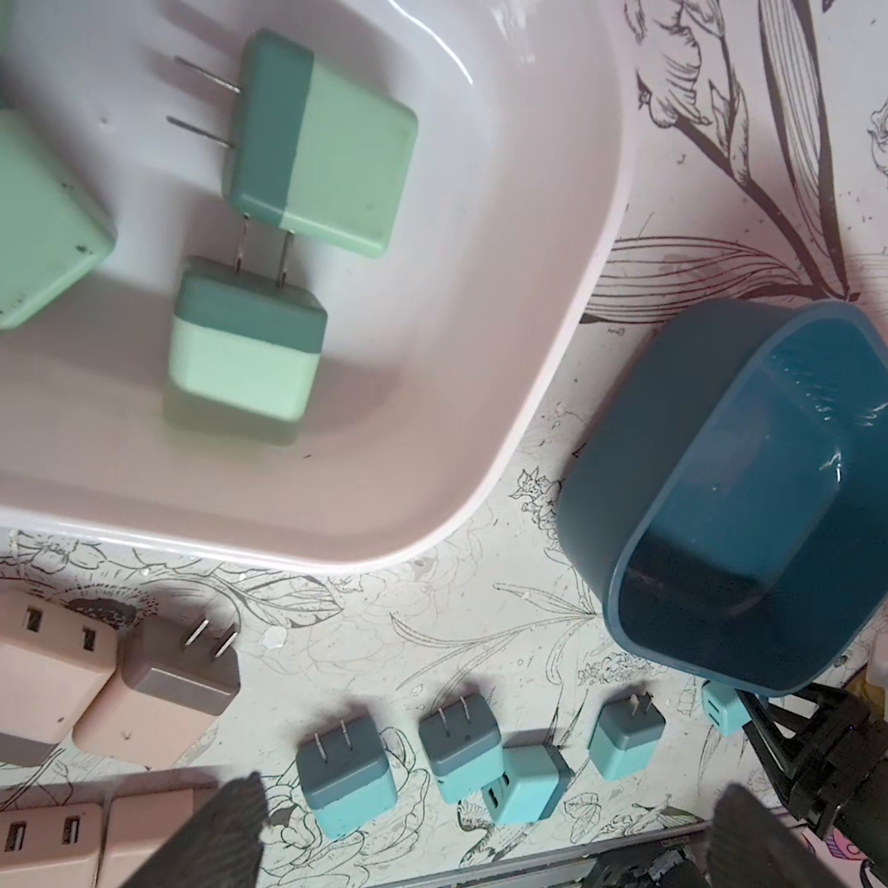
<question>Tell me how far the end effector's fingertips are from the plug near <20, 678>.
Options: 17.6 cm | 41.7 cm | 64.1 cm | 27.1 cm</question>
<answer>17.6 cm</answer>
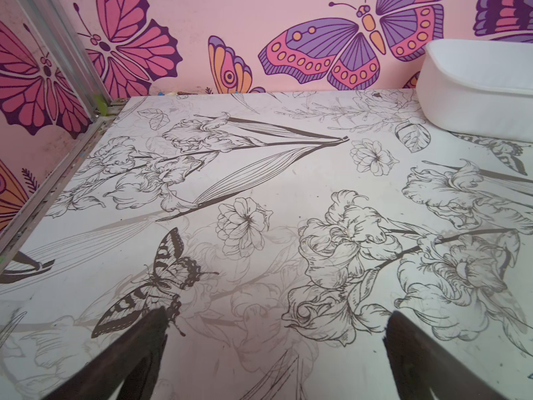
<question>Tell me how far the end effector's fingertips are from the white storage box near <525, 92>.
Options: 17.8 cm | 34.6 cm</question>
<answer>34.6 cm</answer>
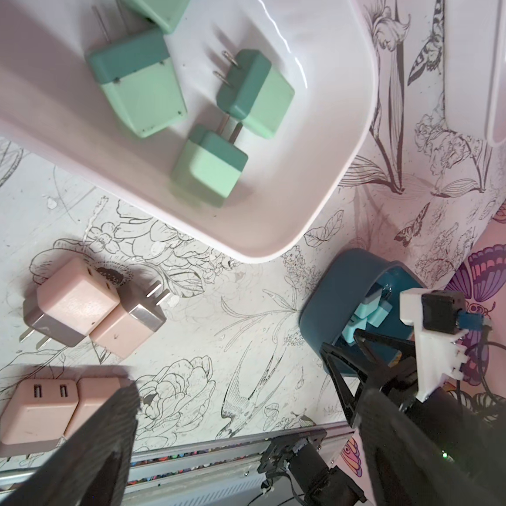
<question>Tell me how far the end effector's fingertips are from the plug near <37, 414>.
Options: 35.2 cm | 20.7 cm</question>
<answer>20.7 cm</answer>
